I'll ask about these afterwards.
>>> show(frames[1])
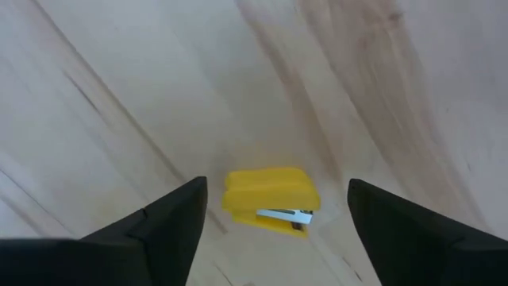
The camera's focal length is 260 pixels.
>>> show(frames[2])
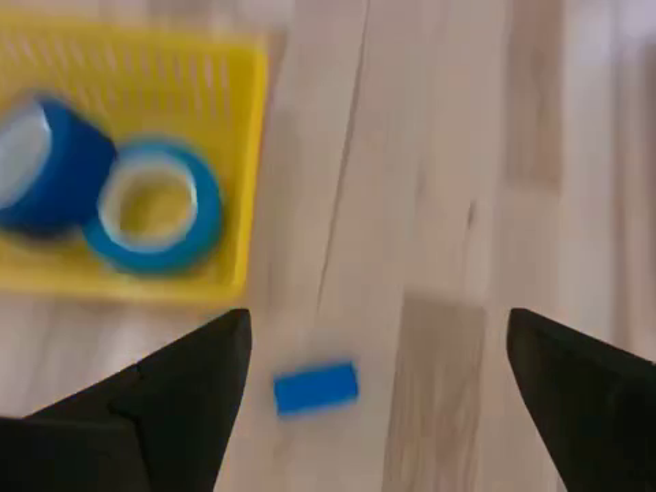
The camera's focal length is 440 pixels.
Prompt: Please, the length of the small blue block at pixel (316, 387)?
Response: Estimated 1.4 inches.

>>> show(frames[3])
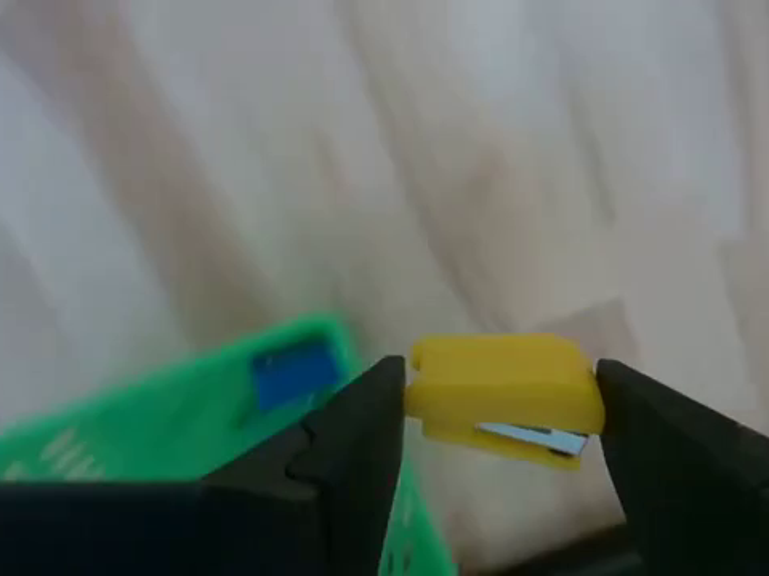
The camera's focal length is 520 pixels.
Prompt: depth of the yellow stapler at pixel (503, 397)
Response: Its depth is about 3.6 inches.

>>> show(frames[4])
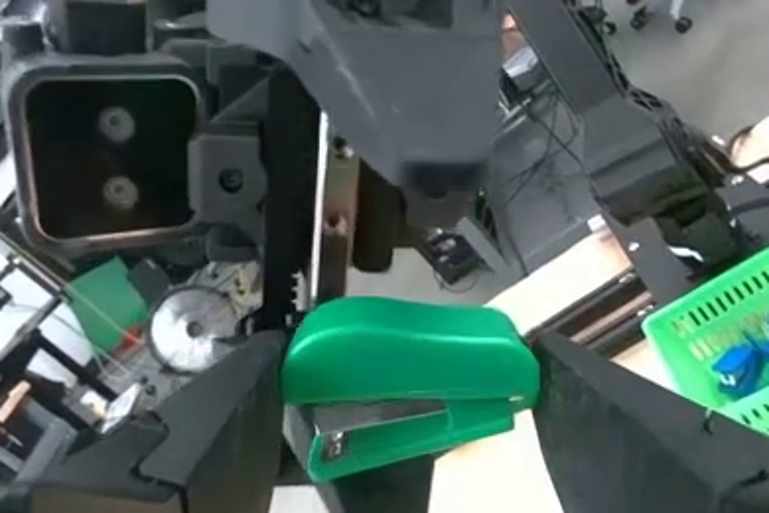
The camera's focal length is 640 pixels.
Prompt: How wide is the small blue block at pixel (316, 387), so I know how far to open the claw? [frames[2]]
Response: About 0.7 inches.

